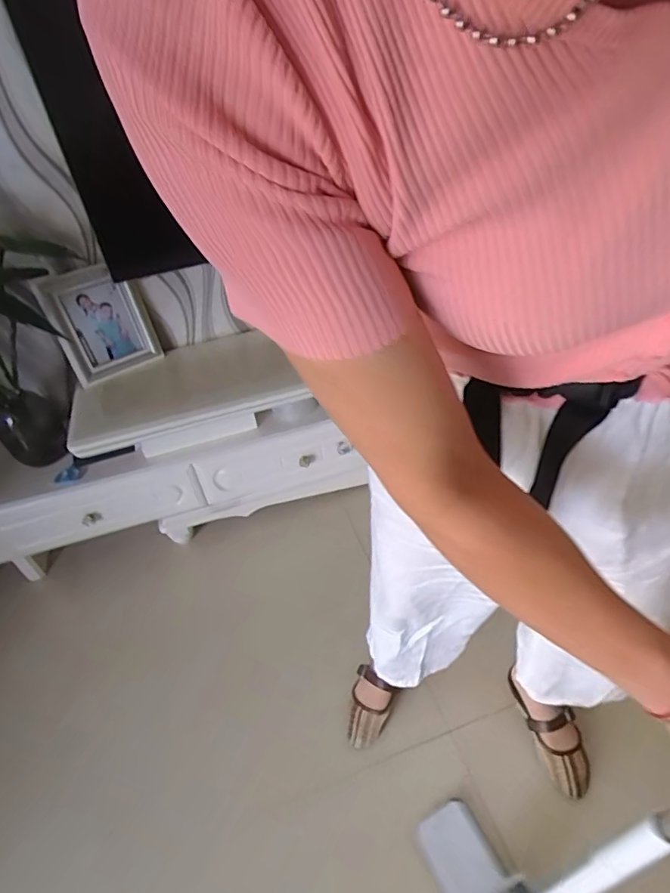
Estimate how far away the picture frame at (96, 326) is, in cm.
131.2
